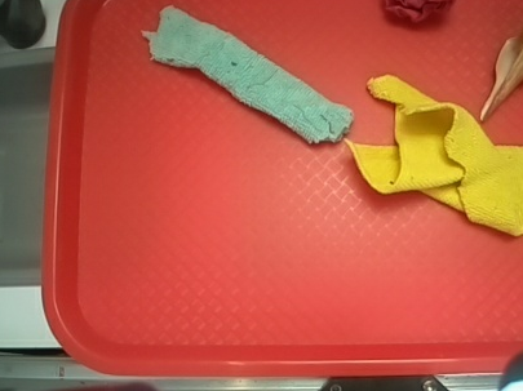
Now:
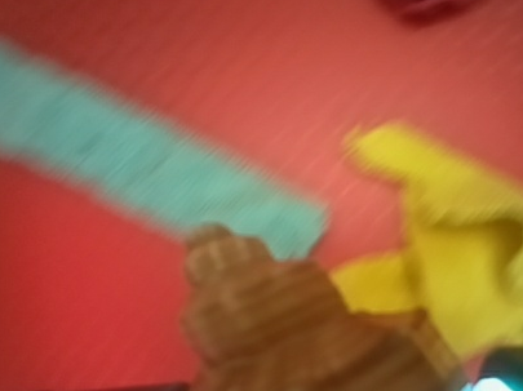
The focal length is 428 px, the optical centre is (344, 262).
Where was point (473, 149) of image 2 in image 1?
[436, 96]
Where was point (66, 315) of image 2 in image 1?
[194, 158]
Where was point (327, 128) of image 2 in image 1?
[358, 76]
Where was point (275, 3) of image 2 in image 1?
[339, 12]
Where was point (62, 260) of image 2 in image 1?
[199, 127]
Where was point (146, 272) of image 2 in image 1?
[246, 139]
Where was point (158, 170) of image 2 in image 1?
[264, 85]
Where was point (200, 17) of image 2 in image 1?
[299, 14]
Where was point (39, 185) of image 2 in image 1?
[195, 86]
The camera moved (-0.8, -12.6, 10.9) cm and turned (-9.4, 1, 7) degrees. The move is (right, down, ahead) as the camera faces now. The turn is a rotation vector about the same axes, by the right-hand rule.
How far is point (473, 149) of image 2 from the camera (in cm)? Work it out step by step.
In image 1: (436, 96)
Lens distortion: small
With the camera's turn undone = (436, 96) rotated by (9.4, -1, -7) degrees = (409, -1)
Parallax in y = -1 − 149 = -150 px
Pixels from centre = -1 − 262 = -263 px
Depth = (focal length × move down − pixels from centre × move ahead) / parallax = (428 × (-12.6) − (-263) × 10.9) / (-150) = (-5392.8 − (-2866.7)) / (-150) = -2526.1 / (-150) = 16.8 cm
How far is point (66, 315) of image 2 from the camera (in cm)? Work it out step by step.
In image 1: (194, 158)
Lens distortion: too large to triangulate
Estimated depth ≈ 16.5 cm
